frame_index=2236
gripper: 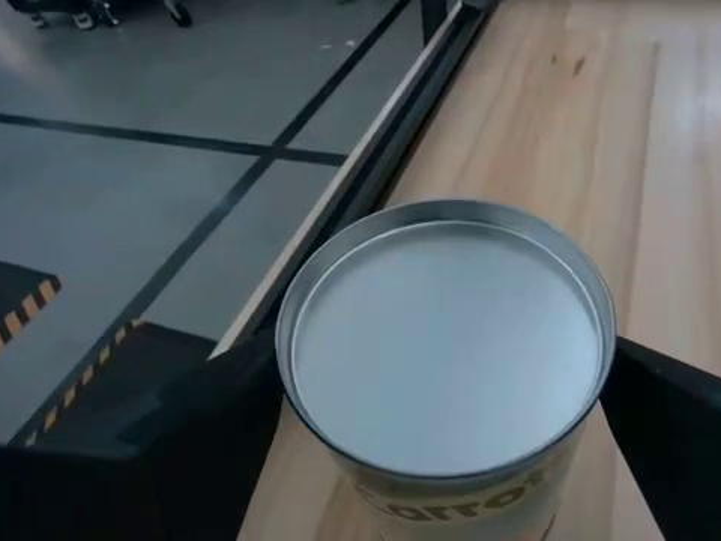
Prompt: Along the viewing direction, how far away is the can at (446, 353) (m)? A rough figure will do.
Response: 0.09 metres

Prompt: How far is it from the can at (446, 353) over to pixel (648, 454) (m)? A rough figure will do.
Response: 0.04 metres

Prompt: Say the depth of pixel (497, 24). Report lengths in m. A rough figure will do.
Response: 0.39 metres

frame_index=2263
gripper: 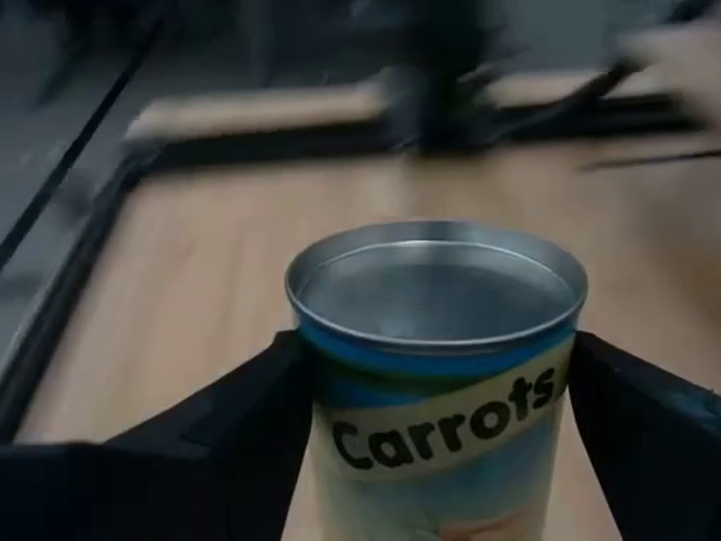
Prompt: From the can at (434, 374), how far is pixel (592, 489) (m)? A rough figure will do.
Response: 0.26 metres

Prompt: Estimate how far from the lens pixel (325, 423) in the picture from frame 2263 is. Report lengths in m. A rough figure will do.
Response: 0.10 metres

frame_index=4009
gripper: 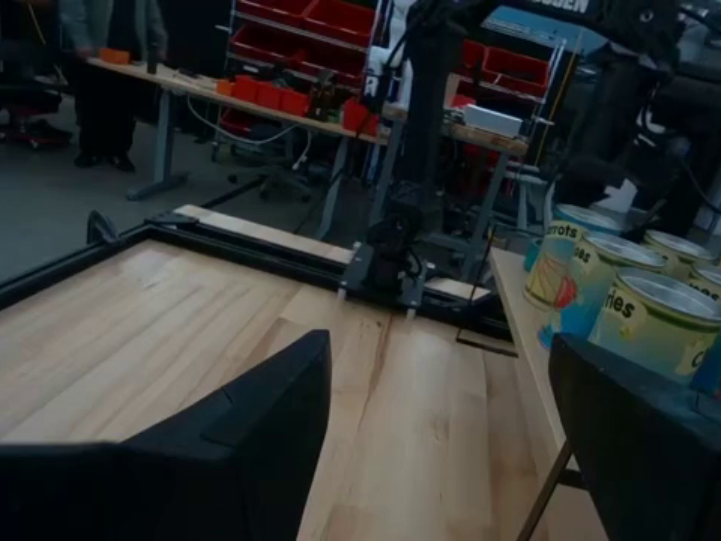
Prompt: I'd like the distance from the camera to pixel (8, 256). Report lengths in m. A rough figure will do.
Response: 2.41 metres

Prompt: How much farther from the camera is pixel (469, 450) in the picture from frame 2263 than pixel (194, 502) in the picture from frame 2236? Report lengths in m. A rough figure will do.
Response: 0.02 metres

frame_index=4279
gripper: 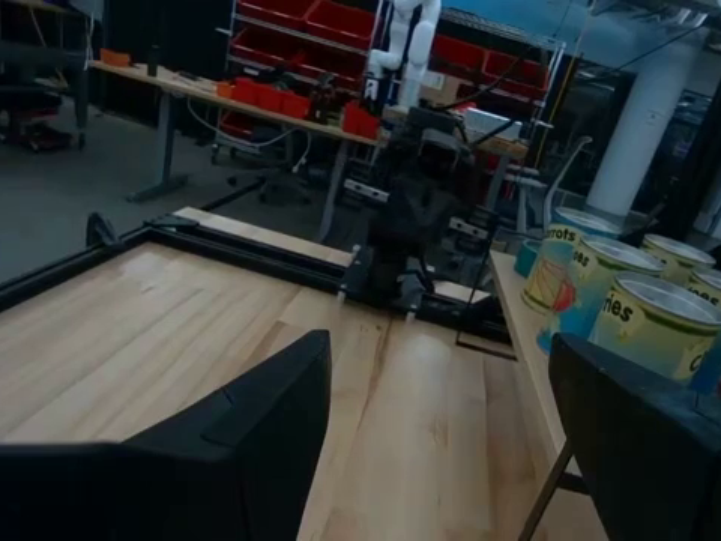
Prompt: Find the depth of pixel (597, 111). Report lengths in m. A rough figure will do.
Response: 4.42 metres

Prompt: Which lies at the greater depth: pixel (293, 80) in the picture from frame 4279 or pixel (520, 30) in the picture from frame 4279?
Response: pixel (520, 30) in the picture from frame 4279

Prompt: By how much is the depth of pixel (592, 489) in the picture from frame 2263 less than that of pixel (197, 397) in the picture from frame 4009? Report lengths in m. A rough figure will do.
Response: 0.22 metres

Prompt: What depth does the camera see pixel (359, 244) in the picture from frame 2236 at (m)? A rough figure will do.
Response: 0.11 metres

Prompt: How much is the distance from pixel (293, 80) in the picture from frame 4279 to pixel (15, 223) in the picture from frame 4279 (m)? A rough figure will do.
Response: 2.03 metres

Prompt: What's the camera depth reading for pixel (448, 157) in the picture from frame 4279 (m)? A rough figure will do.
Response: 0.56 metres

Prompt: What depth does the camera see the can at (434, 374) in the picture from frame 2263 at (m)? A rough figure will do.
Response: 0.08 metres

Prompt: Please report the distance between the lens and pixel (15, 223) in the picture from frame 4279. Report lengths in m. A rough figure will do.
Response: 2.76 metres

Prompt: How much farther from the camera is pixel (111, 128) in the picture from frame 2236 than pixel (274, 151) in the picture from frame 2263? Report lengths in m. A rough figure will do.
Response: 1.69 metres

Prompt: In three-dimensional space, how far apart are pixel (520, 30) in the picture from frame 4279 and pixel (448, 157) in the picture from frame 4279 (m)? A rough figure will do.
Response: 4.55 metres

